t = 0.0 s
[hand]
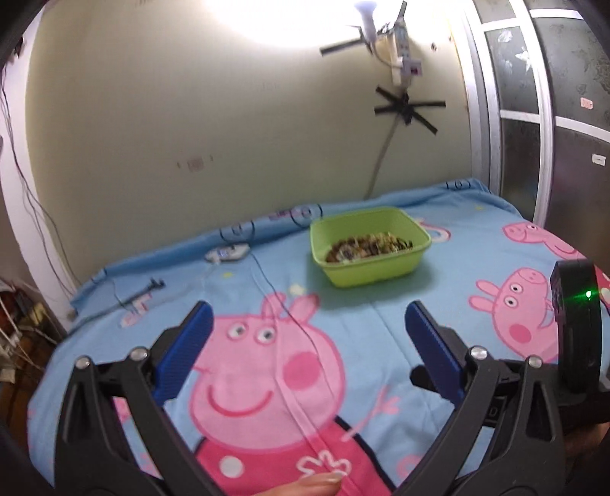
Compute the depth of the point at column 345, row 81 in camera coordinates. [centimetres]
Approx. 42.5 cm
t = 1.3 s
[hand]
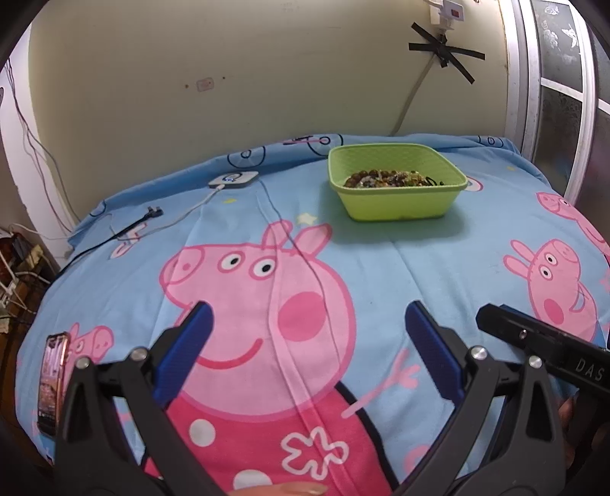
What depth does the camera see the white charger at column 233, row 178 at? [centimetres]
Approx. 42.2 cm
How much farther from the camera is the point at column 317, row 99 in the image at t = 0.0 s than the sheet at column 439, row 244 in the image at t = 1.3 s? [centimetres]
20.5 cm
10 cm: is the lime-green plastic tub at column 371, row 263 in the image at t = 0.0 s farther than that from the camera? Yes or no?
Yes
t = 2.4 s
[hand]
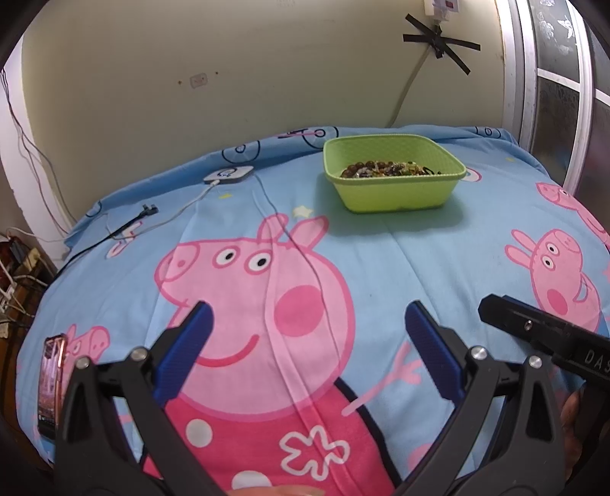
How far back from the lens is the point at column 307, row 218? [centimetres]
Approx. 27.8 cm
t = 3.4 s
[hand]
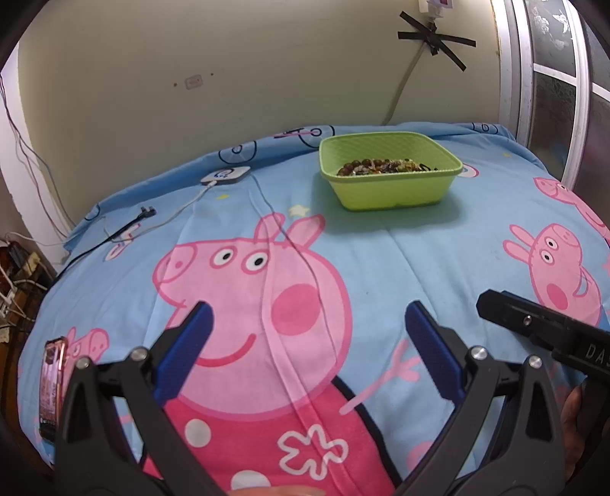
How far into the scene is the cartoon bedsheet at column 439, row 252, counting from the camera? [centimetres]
Approx. 20.1 cm
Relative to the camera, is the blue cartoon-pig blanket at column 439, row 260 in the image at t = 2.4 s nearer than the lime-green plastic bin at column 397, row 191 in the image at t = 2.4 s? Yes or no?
Yes
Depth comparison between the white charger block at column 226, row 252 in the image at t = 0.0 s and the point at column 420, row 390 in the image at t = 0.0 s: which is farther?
The white charger block at column 226, row 252 in the image at t = 0.0 s
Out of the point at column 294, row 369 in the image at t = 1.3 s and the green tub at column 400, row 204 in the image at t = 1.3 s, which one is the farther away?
The green tub at column 400, row 204 in the image at t = 1.3 s
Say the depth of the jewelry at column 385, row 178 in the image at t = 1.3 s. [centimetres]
Approx. 33.2 cm
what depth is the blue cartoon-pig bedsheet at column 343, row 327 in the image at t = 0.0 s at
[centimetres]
Approx. 26.5 cm
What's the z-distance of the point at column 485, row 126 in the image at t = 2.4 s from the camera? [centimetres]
Approx. 41.1 cm
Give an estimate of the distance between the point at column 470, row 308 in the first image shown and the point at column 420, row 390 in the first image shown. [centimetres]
Approx. 12.9 cm
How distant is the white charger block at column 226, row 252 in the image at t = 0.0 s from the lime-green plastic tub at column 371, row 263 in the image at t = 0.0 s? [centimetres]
Approx. 31.6 cm
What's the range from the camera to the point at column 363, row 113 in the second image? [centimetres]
Approx. 41.8 cm
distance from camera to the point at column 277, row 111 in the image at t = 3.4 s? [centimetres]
Approx. 40.0 cm
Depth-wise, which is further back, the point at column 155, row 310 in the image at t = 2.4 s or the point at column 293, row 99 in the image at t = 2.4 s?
The point at column 293, row 99 in the image at t = 2.4 s
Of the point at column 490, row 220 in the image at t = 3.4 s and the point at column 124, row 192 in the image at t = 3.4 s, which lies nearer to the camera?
The point at column 490, row 220 in the image at t = 3.4 s
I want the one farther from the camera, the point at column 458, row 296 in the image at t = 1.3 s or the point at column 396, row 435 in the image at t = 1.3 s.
The point at column 458, row 296 in the image at t = 1.3 s
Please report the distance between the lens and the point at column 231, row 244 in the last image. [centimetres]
Approx. 26.2 cm
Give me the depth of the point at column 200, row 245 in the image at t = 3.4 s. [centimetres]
Approx. 27.2 cm
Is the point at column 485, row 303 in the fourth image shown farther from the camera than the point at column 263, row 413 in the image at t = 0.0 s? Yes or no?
No
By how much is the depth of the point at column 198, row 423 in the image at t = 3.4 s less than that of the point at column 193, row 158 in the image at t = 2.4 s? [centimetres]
31.0 cm
